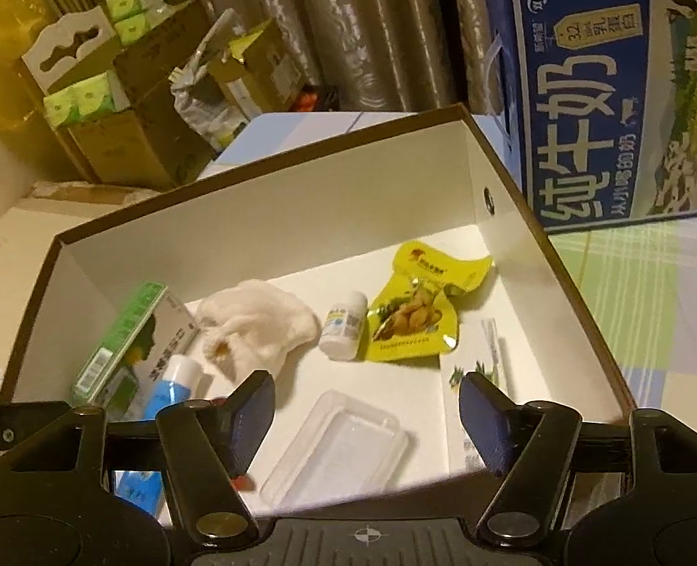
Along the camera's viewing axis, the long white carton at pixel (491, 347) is 12.0 inches out.
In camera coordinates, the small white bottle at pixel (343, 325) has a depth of 13.7 inches.
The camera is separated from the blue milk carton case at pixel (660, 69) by 10.1 inches.
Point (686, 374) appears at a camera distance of 10.8 inches.
